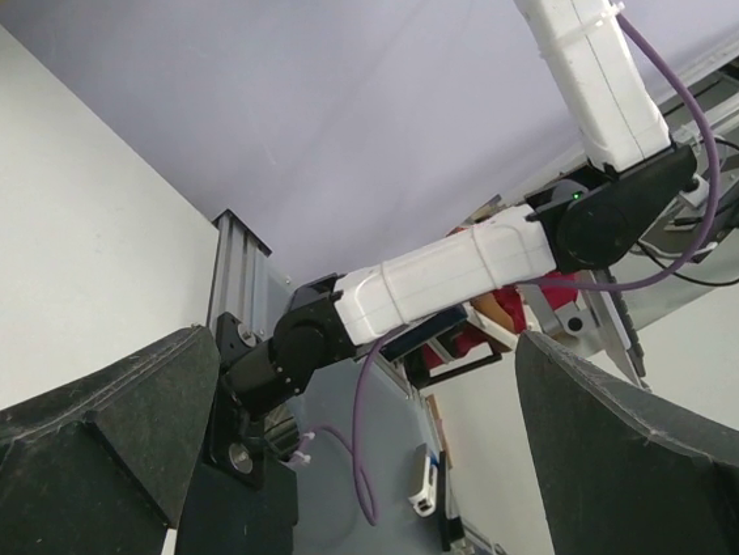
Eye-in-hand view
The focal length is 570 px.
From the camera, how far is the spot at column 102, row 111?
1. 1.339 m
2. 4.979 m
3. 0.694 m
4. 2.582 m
3
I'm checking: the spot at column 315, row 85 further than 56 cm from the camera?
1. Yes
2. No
1
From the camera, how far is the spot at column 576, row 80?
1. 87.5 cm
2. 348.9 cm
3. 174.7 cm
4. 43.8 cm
4
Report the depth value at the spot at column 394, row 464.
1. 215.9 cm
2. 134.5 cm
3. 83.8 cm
3
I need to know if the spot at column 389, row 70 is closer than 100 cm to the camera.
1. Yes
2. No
1
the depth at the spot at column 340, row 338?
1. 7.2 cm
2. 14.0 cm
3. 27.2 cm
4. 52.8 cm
4
